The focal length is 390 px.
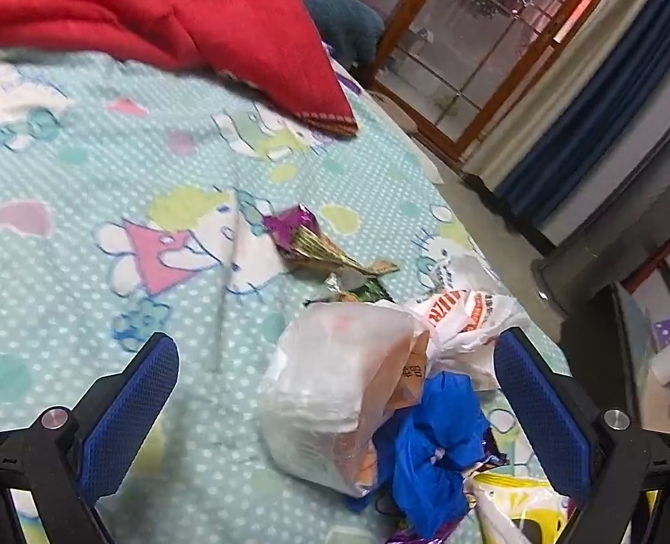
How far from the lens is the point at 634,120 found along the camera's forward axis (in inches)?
57.16

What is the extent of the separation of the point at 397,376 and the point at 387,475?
0.149 ft

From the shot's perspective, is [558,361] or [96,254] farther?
[558,361]

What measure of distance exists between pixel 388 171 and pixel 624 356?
93.6 centimetres

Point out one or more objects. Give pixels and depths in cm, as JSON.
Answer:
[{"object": "white plastic bag", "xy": [331, 387], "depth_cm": 11.6}]

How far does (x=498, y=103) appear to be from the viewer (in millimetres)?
1919

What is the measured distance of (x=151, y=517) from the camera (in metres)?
0.107

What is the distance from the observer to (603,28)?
4.054 ft

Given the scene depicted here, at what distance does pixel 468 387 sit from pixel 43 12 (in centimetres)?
37.1

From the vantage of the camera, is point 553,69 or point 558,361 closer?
point 558,361

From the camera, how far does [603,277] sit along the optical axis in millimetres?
1554

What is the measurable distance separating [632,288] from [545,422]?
204.0cm

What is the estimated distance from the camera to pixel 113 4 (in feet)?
0.742

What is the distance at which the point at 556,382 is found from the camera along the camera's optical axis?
0.266 feet

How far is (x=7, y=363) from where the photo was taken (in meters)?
0.107

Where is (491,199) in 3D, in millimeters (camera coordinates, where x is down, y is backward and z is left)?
(-395, -2060, -889)

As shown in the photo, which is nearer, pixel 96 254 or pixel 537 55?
pixel 96 254

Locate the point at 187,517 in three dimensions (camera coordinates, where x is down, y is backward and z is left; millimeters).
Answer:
(91, -114, 52)
